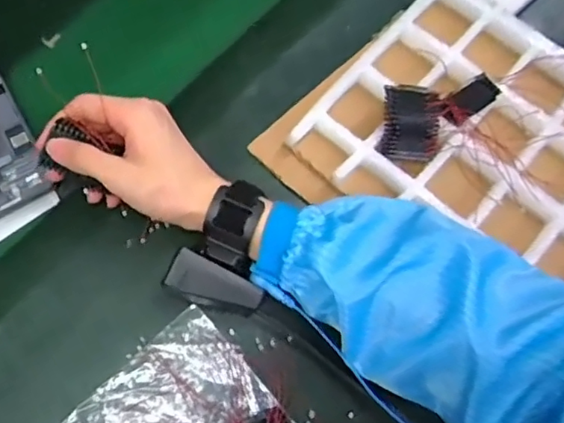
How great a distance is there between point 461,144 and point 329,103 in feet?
0.352

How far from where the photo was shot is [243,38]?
0.518m

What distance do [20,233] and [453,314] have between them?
0.324 meters

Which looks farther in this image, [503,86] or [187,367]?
[503,86]

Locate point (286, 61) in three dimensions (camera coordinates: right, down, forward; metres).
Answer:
(0.002, -0.136, 0.526)

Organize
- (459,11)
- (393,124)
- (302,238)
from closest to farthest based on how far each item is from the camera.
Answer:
1. (302,238)
2. (393,124)
3. (459,11)

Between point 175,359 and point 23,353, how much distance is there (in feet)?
0.361

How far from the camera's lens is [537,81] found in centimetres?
48.8

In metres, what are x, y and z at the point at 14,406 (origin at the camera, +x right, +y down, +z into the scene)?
(-0.191, 0.139, 0.390)

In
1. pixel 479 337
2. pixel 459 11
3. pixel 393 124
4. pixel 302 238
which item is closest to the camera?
pixel 479 337

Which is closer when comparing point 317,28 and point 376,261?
point 376,261

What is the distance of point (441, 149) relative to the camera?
1.540ft

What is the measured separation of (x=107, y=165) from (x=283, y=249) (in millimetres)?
132

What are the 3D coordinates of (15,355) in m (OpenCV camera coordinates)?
(-0.194, 0.104, 0.397)

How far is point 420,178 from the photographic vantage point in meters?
0.456

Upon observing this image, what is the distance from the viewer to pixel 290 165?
0.472 m

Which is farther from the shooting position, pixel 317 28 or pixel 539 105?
pixel 317 28

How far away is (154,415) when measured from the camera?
0.398 meters

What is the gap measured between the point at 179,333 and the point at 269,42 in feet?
0.906

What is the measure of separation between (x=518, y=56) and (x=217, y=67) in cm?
25.5

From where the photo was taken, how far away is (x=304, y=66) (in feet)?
1.742

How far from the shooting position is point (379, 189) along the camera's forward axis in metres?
0.473

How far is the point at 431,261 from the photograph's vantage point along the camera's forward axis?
381mm
